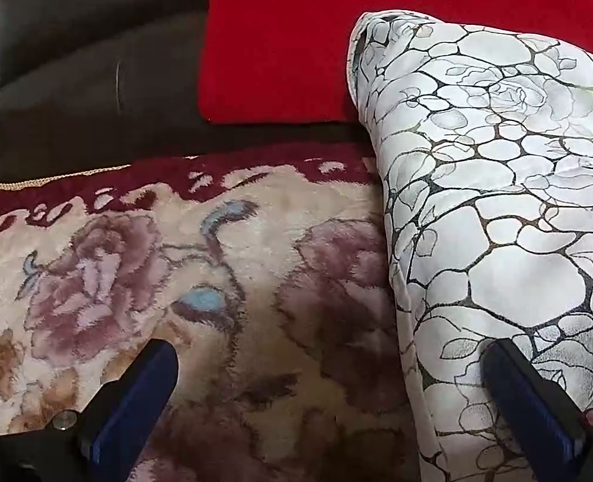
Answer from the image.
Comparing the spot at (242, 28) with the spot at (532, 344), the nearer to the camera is the spot at (532, 344).
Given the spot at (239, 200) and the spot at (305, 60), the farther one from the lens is the spot at (305, 60).
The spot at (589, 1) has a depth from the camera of 260 millimetres.
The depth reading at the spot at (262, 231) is 232 millimetres.
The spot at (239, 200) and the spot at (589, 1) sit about 470 millimetres from each other.
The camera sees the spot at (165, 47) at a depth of 376 millimetres.
